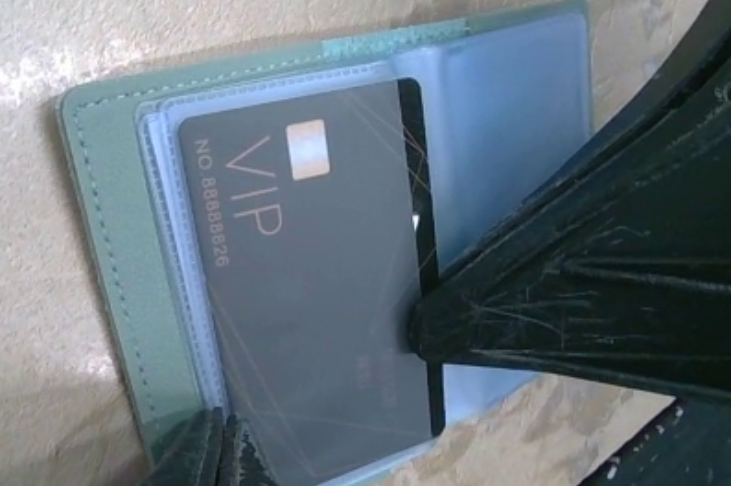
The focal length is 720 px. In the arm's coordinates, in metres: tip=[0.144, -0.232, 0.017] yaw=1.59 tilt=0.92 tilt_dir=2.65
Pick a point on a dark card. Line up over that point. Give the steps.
Dark card: pixel (310, 197)
Where the gripper would land: (208, 426)
Error right in the picture ≈ 0.018 m
Error up in the picture ≈ 0.049 m
Picture right, in the arm's axes = (cos(yaw), sin(yaw)) = (cos(1.59), sin(1.59)) = (-0.019, 1.000)
Picture up, in the arm's axes = (-sin(yaw), cos(yaw)) = (-1.000, -0.019)
Move = error right × picture right + error up × picture up = 0.018 × (-0.019, 1.000) + 0.049 × (-1.000, -0.019) = (-0.049, 0.017) m
New position = tip + move = (0.144, -0.232) + (-0.049, 0.017) = (0.095, -0.215) m
Distance to move = √((-0.049)² + 0.017²) = 0.052 m
Lined up before moving (within 0.02 m)? 0.052 ≥ 0.02, so no
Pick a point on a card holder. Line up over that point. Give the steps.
Card holder: pixel (501, 81)
Where the gripper would land: (208, 426)
Error right in the picture ≈ 0.078 m
Error up in the picture ≈ 0.081 m
Picture right, in the arm's axes = (cos(yaw), sin(yaw)) = (cos(1.59), sin(1.59)) = (-0.019, 1.000)
Picture up, in the arm's axes = (-sin(yaw), cos(yaw)) = (-1.000, -0.019)
Move = error right × picture right + error up × picture up = 0.078 × (-0.019, 1.000) + 0.081 × (-1.000, -0.019) = (-0.082, 0.076) m
New position = tip + move = (0.144, -0.232) + (-0.082, 0.076) = (0.062, -0.156) m
Distance to move = √((-0.082)² + 0.076²) = 0.112 m
Lined up before moving (within 0.02 m)? 0.112 ≥ 0.02, so no
